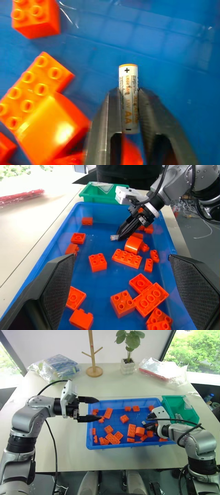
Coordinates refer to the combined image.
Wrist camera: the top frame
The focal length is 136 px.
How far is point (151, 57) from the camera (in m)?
0.115
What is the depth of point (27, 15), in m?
0.114
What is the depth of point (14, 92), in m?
0.104
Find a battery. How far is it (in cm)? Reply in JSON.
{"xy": [128, 97], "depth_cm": 9.3}
